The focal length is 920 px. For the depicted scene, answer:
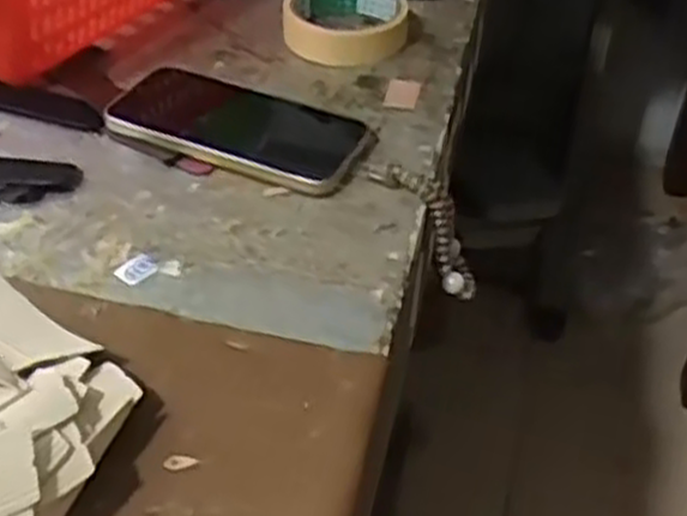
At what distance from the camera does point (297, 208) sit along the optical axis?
1.760 ft

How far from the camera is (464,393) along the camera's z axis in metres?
1.31

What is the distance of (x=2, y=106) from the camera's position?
60.2 centimetres

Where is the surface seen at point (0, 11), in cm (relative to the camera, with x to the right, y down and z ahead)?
(-20.7, -14.9, 55.2)

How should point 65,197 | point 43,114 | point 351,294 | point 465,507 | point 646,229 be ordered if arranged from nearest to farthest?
1. point 351,294
2. point 65,197
3. point 43,114
4. point 465,507
5. point 646,229

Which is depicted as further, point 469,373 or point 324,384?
point 469,373

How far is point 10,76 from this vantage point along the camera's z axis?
608 millimetres

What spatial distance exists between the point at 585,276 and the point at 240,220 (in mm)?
1030

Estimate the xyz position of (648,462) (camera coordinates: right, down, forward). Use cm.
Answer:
(43.2, 29.0, 131.8)

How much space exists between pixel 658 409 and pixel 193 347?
3.568 feet

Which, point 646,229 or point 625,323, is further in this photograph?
point 646,229

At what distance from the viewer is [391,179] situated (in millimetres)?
543

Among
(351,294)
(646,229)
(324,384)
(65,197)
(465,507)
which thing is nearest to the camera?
(324,384)

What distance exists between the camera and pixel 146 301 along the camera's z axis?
48.0 centimetres

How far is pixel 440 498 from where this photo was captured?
1.25m

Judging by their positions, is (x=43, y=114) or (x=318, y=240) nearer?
(x=318, y=240)

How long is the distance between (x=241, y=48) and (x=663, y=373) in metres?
0.99

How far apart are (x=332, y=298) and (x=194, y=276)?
7.5cm

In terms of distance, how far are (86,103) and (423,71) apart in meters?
0.23

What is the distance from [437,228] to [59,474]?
273mm

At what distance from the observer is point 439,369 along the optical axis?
133.3 cm

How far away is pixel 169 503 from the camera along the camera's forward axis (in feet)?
1.27

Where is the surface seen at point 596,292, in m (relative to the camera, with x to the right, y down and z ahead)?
(0.400, 0.054, 1.456)
